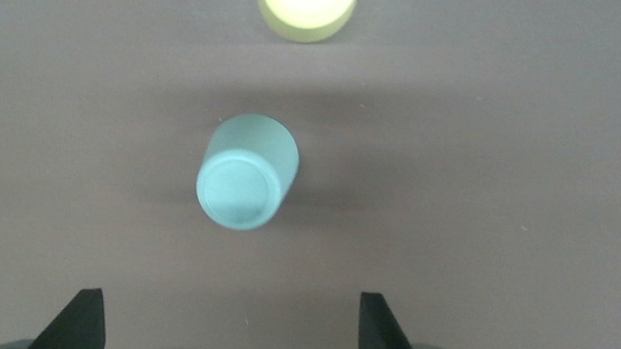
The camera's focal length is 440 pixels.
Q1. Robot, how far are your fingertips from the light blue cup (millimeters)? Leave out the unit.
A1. 120

